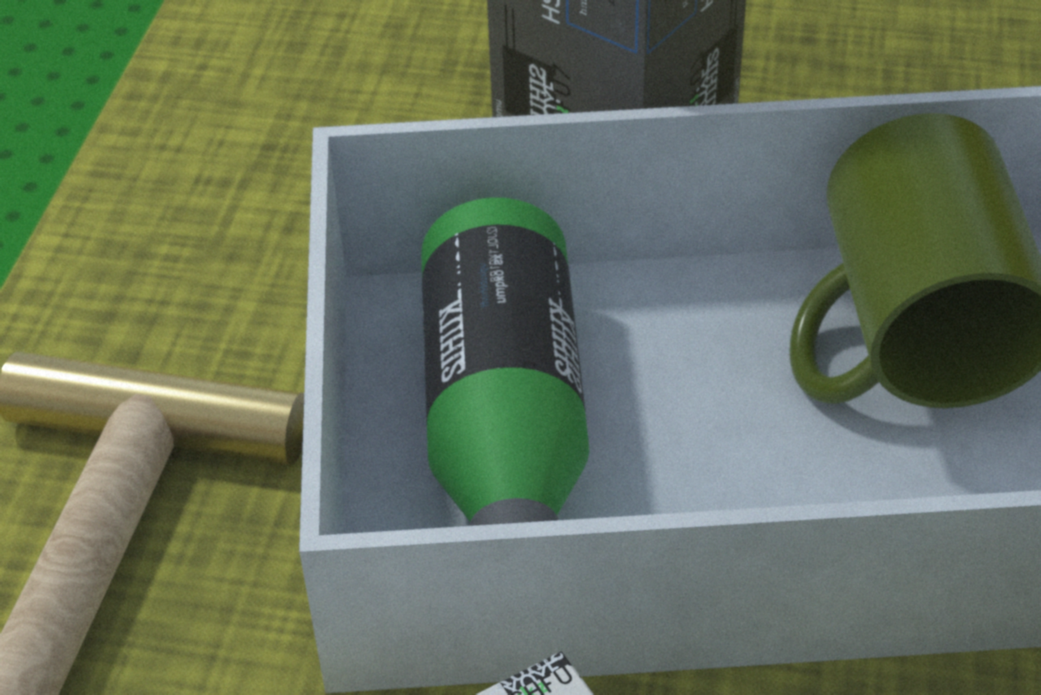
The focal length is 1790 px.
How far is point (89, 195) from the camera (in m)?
0.763
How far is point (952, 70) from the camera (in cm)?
80.8
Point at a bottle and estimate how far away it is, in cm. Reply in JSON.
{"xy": [502, 362], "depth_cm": 60.7}
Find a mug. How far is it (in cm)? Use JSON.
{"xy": [914, 243], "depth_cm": 60.8}
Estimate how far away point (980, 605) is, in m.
0.572
